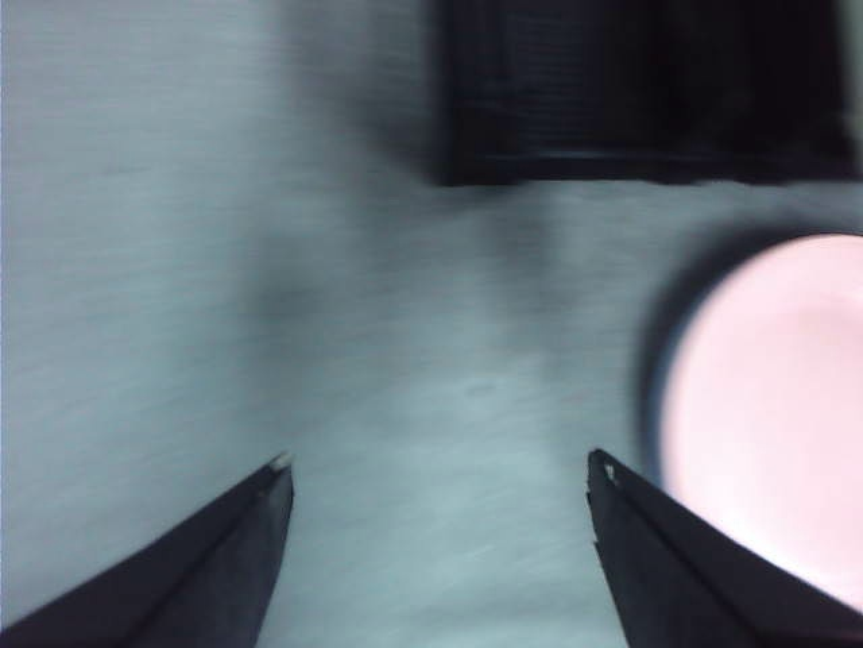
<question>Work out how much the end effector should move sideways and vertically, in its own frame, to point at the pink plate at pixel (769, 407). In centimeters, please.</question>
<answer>Right 15.8 centimeters, down 7.1 centimeters.</answer>
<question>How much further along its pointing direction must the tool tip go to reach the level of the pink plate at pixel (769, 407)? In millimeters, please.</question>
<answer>161 millimeters.</answer>
